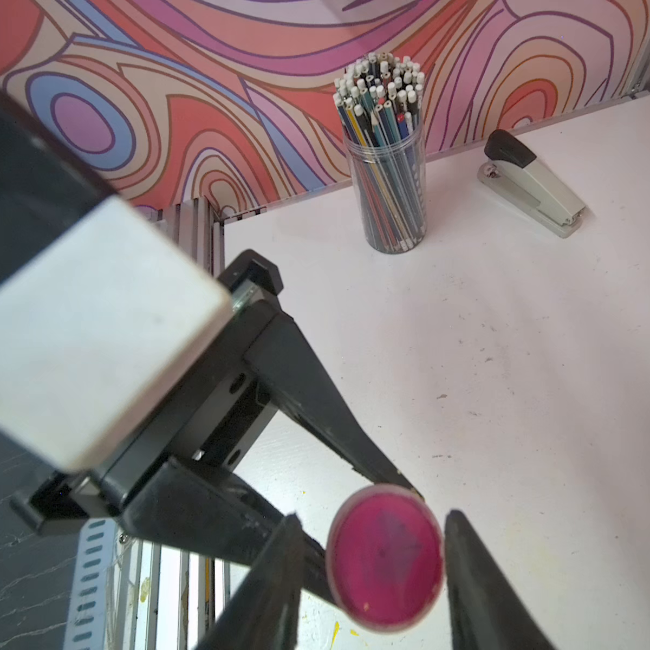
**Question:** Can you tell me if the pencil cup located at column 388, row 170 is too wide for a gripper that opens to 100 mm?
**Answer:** No.

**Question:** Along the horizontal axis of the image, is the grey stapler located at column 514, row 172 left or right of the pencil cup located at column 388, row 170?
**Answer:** Right.

